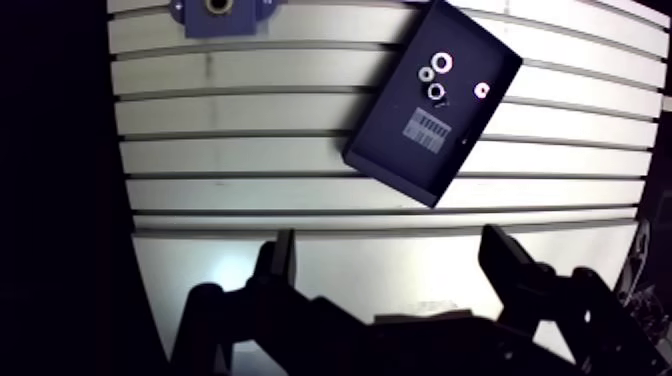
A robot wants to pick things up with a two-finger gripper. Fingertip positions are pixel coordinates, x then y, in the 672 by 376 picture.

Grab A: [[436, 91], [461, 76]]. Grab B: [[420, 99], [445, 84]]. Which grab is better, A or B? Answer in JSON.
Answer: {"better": "B", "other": "finger_hits_object"}

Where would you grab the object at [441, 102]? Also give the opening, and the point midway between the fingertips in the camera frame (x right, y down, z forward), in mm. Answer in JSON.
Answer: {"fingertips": [[405, 83], [467, 106]], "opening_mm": 80, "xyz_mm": [131, -109, 410]}

